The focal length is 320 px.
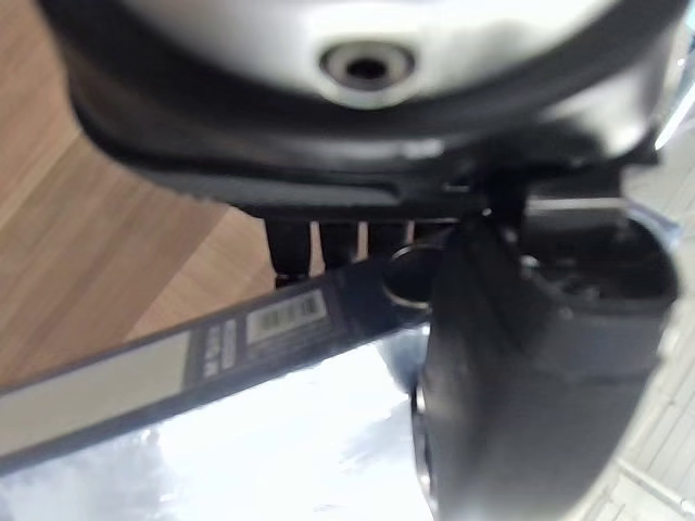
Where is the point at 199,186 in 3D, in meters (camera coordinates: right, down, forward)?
(-0.028, -0.017, 0.056)

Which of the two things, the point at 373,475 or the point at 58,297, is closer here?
the point at 373,475

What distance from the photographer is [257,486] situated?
0.312 feet

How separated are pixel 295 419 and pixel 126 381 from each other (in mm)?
46

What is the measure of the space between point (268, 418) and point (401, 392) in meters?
0.04

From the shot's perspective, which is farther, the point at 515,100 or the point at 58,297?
the point at 58,297

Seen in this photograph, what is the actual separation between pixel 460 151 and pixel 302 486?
4.01 inches

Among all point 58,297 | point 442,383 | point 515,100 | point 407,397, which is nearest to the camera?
point 515,100

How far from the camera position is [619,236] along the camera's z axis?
5.2 cm

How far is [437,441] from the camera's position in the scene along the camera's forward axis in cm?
7.0

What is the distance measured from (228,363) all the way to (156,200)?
0.46m

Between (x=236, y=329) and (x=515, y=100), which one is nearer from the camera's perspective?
(x=515, y=100)

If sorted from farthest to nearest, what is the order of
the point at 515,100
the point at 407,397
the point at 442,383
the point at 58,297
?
the point at 58,297
the point at 407,397
the point at 442,383
the point at 515,100

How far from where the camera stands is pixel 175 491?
8.9cm

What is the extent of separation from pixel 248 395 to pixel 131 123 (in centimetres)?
6.1

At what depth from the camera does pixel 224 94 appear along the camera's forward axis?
0.145 ft

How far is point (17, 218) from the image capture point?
1.015ft

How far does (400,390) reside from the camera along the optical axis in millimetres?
86

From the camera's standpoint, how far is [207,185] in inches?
2.19

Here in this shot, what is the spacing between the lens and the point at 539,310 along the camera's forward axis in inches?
1.73

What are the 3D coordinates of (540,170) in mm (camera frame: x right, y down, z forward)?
(27, -17, 48)

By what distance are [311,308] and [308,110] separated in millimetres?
54

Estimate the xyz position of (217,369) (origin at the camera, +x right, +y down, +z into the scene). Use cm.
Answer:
(-3.7, 2.2, 8.3)
